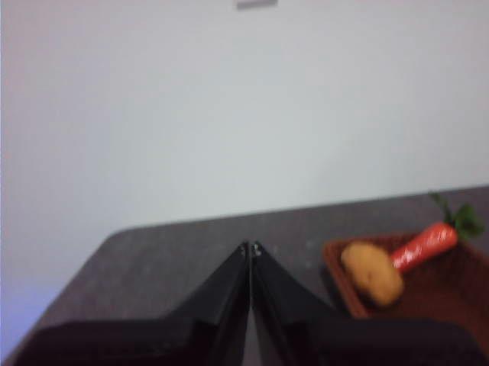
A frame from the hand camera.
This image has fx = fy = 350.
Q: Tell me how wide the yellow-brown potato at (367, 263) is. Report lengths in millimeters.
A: 56
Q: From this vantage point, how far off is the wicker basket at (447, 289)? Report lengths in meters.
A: 0.468
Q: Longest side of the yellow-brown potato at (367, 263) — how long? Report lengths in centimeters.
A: 9.3
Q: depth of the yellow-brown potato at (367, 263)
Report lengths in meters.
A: 0.441
